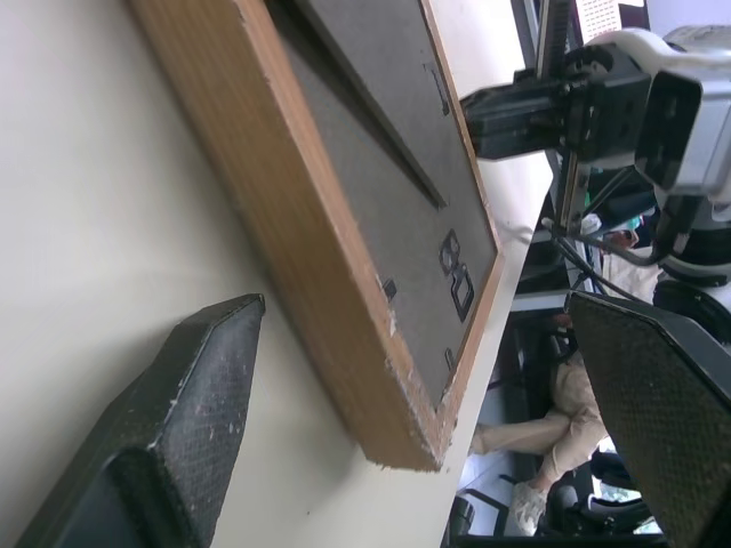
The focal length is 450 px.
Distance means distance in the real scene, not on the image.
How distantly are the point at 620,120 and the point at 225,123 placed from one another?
0.624ft

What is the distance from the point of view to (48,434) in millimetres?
72

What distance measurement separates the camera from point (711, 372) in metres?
0.061

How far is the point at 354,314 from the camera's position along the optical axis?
3.78 inches

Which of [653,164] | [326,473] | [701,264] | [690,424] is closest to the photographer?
[690,424]

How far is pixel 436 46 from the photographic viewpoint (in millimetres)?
192

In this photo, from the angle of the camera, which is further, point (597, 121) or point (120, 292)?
point (597, 121)

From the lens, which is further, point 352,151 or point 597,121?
point 597,121

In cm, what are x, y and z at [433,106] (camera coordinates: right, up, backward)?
(2.7, 6.6, -17.4)

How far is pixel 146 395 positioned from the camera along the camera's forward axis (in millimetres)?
62

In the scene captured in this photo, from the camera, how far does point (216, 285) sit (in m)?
0.100

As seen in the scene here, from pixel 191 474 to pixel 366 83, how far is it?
97 millimetres

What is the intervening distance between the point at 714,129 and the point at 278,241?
18.6 cm

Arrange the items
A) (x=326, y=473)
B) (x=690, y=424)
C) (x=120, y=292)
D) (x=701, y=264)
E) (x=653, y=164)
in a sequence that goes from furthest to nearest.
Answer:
(x=701, y=264), (x=653, y=164), (x=326, y=473), (x=120, y=292), (x=690, y=424)

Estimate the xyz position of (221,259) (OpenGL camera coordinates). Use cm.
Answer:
(-3.2, 0.4, -10.2)

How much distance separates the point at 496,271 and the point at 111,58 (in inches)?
7.29

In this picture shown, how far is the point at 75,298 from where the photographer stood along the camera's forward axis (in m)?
0.079

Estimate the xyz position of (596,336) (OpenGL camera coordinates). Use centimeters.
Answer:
(4.6, -1.2, -8.9)

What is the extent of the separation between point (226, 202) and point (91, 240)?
30 millimetres

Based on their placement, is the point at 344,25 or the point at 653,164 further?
the point at 653,164

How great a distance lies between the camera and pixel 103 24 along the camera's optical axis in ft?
0.281

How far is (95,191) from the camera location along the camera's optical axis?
0.269 feet

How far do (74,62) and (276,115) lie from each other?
1.50 inches
